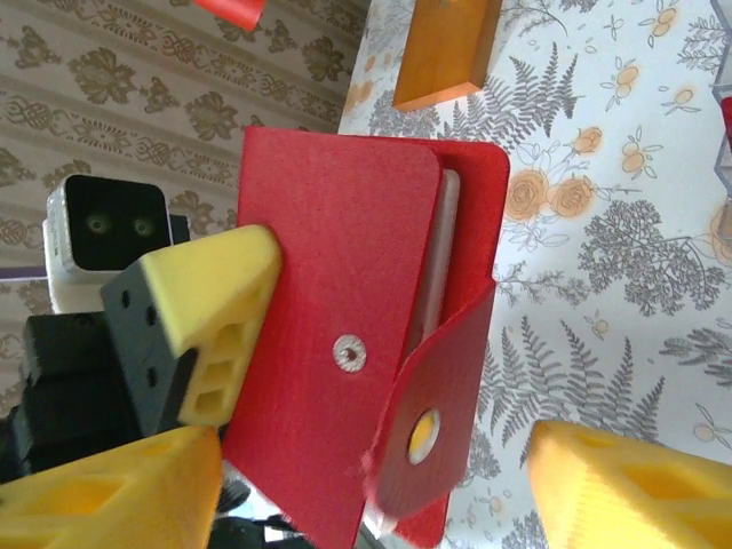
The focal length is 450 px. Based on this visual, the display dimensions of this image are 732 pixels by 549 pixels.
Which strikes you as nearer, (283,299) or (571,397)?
(283,299)

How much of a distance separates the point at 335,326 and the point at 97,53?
23.94 inches

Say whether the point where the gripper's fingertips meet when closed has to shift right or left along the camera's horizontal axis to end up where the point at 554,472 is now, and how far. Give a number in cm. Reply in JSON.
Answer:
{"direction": "right", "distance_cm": 3.3}

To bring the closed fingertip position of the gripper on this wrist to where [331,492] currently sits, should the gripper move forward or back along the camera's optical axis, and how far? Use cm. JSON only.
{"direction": "forward", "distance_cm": 2.3}

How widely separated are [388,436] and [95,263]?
0.491 ft

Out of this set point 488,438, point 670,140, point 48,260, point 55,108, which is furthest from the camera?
point 55,108

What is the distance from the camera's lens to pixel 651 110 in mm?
269

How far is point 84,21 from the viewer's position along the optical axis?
1.738 ft

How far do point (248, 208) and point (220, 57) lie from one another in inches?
22.80

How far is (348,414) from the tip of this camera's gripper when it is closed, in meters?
0.019

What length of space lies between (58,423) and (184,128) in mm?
553

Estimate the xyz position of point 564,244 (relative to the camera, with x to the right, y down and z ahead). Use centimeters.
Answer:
(13.2, -2.0, 30.2)

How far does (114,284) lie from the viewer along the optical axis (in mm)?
142

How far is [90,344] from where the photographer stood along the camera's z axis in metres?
0.150

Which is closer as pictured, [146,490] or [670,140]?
[146,490]

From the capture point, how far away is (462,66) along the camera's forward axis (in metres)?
0.400

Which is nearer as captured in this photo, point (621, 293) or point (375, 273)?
point (375, 273)

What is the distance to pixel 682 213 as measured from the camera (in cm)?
24.4

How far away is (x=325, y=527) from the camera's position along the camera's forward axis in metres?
0.118

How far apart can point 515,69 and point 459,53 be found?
0.064 metres

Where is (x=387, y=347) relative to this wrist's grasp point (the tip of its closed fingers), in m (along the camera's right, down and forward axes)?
(0.003, -0.019, 0.009)

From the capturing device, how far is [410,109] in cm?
48.3

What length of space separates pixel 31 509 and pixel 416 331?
7.4cm

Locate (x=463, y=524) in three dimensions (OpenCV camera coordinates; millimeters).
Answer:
(70, 185, 327)

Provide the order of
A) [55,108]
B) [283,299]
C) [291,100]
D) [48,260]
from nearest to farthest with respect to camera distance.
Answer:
[283,299] → [48,260] → [55,108] → [291,100]

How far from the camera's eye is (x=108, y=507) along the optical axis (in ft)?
0.205

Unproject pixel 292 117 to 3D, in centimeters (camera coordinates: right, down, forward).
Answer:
(-11.8, -23.9, 67.9)
